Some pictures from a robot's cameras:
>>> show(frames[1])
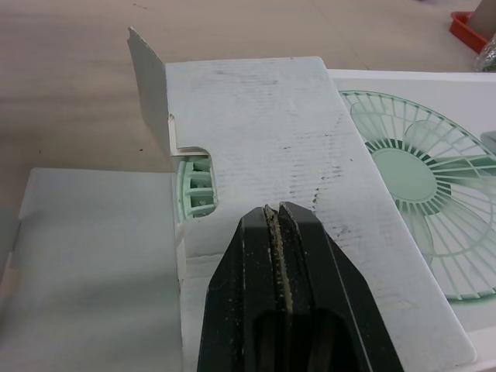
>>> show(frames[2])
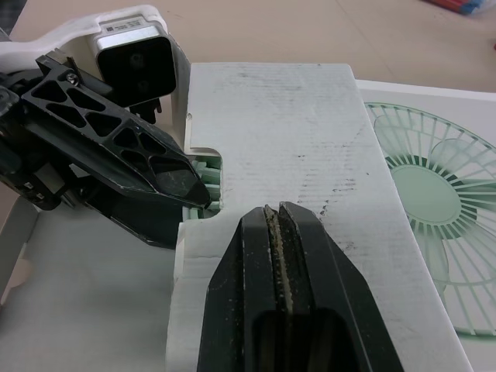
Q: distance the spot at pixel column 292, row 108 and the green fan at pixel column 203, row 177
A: 5.1 centimetres
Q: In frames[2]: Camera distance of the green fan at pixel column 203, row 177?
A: 11.8 centimetres
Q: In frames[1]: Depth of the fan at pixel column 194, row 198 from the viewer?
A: 11.1 centimetres
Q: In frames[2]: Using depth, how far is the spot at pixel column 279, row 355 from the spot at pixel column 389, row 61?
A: 36.8 centimetres
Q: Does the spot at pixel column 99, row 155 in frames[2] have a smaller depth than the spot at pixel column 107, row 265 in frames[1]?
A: yes
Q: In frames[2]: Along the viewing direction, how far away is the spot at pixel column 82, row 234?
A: 17.1 centimetres
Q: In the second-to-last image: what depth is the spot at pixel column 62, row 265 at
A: 16.1 centimetres
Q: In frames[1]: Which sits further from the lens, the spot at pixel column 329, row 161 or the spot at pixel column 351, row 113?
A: the spot at pixel column 351, row 113
